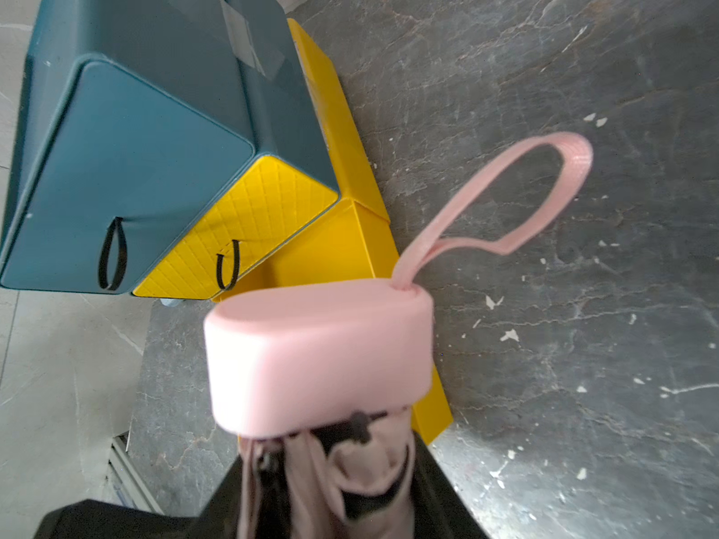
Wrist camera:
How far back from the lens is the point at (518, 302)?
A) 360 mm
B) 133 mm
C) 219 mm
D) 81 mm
C)
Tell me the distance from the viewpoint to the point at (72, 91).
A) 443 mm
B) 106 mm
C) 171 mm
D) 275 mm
B)
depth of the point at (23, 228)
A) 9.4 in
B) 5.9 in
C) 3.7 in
B)
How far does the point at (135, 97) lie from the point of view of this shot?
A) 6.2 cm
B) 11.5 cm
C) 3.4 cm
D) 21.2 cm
B)
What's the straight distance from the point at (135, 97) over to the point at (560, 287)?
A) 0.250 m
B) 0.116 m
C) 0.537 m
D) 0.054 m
A)
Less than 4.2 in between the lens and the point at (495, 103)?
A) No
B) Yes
A)
